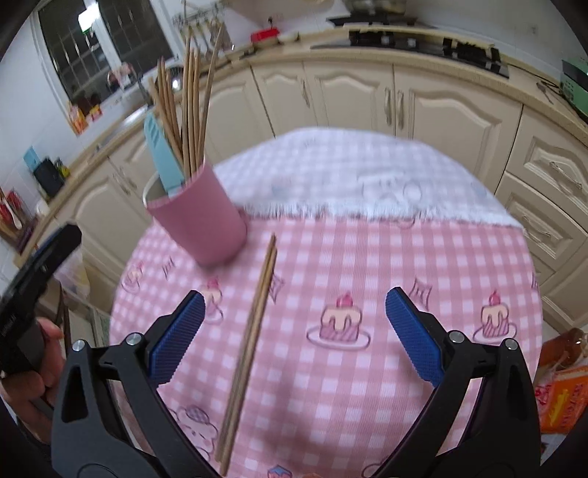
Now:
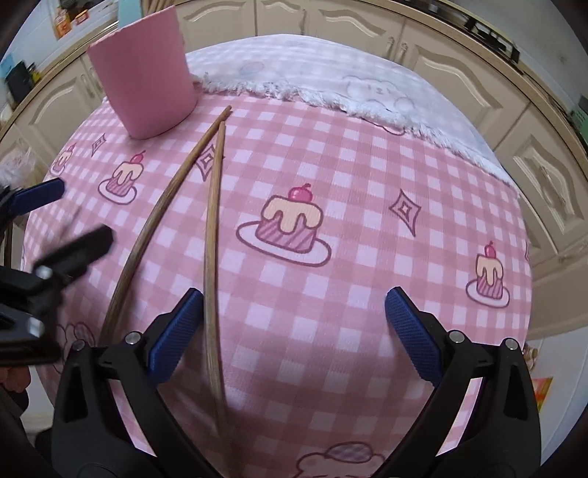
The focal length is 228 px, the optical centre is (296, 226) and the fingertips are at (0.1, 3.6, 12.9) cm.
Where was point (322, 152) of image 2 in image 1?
[354, 261]
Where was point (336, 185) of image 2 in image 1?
[368, 287]
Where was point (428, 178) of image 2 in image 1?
[437, 258]
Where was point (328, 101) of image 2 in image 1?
[350, 211]
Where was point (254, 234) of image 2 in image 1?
[318, 336]
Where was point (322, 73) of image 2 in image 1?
[340, 178]
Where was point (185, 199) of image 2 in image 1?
[265, 318]
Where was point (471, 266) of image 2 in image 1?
[476, 318]
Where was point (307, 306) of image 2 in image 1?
[359, 374]
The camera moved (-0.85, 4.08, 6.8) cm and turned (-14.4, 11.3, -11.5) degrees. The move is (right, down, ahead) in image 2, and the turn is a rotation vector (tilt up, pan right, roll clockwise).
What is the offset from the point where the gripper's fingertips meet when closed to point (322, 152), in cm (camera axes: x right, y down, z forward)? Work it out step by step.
In image 1: (354, 261)
Lens distortion: too large to triangulate
Estimated depth ≈ 15.9 cm
Right of the camera ≈ 1.9 cm
Down from the camera ≈ -5.4 cm
Offset = (right, down, depth) - fingertips = (1.9, -5.4, 15.9) - (0.1, 3.6, 12.9) = (1.8, -9.0, 3.0) cm
Would closing now pinch that exact spot? no
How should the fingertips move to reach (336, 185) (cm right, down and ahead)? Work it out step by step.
In image 1: (368, 287)
Lens distortion: too large to triangulate
Estimated depth ≈ 14.6 cm
Right of the camera = (x - centre x) × depth / focal length = (336 - 296) × 14.6 / 228 = 2.6 cm
Down from the camera = (y - centre y) × depth / focal length = (185 - 226) × 14.6 / 228 = -2.6 cm
Offset = (right, down, depth) - fingertips = (2.6, -2.6, 14.6) - (0.1, 3.6, 12.9) = (2.5, -6.2, 1.7) cm
Would closing now pinch that exact spot? no
